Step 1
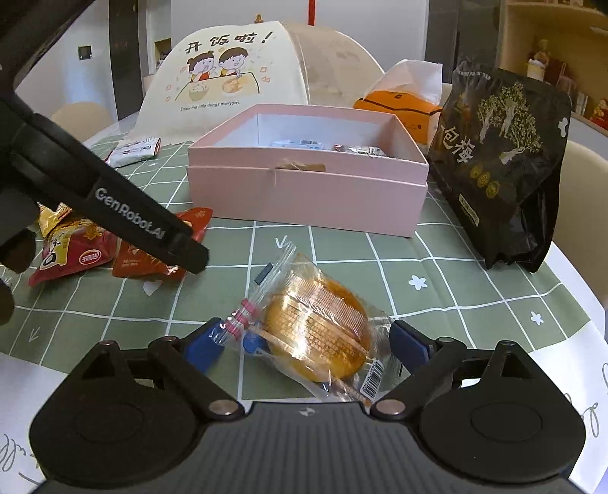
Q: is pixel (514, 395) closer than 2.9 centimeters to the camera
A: No
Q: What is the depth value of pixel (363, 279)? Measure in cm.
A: 19.0
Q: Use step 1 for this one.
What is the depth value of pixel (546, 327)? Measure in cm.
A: 15.3
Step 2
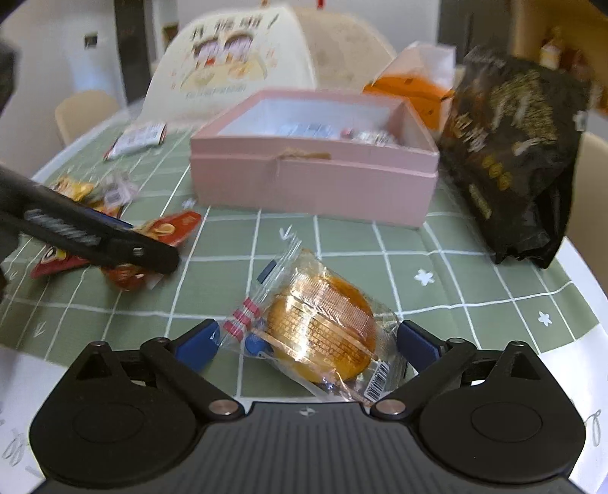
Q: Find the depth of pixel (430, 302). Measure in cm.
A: 16.7
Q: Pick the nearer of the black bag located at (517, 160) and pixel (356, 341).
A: pixel (356, 341)
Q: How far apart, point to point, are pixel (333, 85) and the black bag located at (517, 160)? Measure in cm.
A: 58.0
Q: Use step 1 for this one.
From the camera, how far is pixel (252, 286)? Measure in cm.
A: 18.1
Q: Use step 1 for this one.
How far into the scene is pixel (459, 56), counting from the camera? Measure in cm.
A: 116.6
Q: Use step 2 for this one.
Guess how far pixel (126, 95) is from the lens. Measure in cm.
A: 240.8
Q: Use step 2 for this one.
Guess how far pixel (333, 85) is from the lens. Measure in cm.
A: 61.6
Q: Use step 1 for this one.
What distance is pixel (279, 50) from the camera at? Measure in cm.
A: 39.1
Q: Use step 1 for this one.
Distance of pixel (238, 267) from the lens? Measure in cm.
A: 19.5
